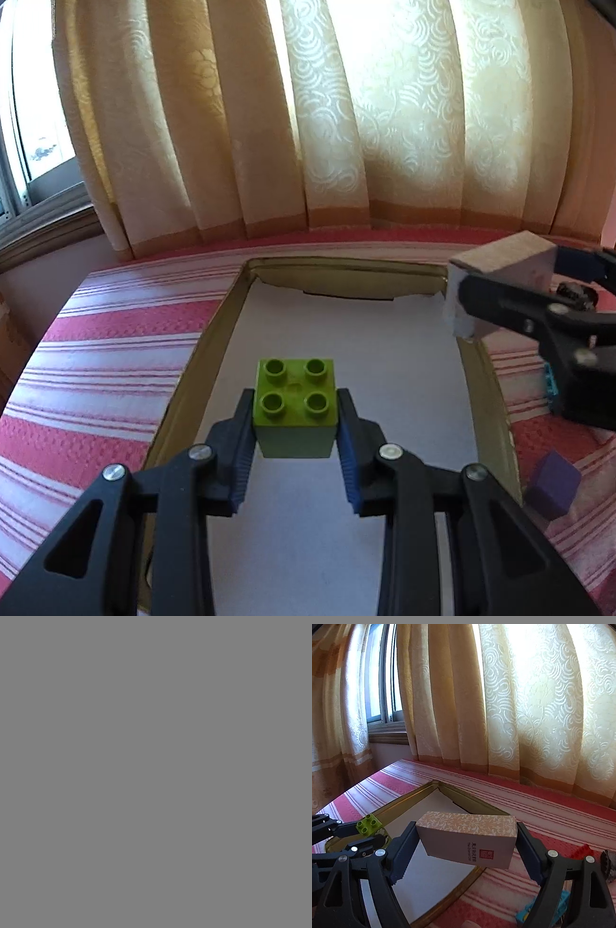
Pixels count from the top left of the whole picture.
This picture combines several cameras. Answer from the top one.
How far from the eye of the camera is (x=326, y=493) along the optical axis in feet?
0.483

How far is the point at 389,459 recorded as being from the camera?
7.2 cm

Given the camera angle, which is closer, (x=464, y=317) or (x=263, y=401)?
(x=263, y=401)

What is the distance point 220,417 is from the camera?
18.8 cm

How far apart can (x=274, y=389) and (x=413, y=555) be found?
7.6cm

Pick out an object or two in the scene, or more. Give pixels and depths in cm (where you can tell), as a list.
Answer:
- red-and-white striped cloth (113, 341): 26.6 cm
- shallow gold tin tray (204, 359): 19.3 cm
- purple cube (552, 482)
- lime-green brick (295, 406): 9.9 cm

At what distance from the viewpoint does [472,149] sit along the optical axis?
1.176 feet

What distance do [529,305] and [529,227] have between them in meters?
0.536

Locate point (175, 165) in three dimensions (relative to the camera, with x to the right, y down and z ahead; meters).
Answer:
(-0.173, -0.193, 0.324)

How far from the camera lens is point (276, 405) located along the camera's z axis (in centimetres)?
10.0

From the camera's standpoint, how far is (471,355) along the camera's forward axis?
19.3 cm

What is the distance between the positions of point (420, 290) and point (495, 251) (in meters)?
0.152

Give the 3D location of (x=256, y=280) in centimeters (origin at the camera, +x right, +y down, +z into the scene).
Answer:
(-5.2, -2.9, 28.9)

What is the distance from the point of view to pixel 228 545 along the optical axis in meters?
0.118

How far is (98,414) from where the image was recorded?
0.193 m

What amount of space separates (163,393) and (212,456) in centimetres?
17.3

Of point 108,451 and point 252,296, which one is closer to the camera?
point 108,451

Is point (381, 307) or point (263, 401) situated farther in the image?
point (381, 307)
